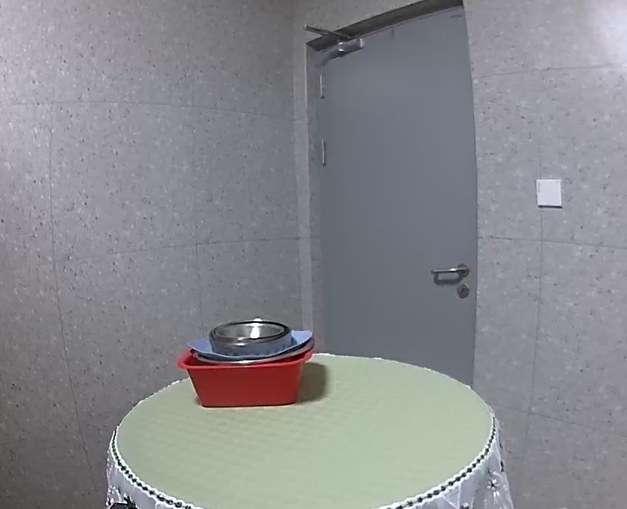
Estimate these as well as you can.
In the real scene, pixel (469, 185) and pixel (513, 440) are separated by 85 cm, point to point.
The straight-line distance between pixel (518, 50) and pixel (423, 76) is 36 cm.
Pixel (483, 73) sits 136 cm from the camera.
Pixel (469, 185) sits 143 cm from the camera.
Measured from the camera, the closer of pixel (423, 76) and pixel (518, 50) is pixel (518, 50).
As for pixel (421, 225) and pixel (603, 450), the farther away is pixel (421, 225).
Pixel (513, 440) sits 133 cm from the camera.
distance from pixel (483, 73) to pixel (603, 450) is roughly 125 cm
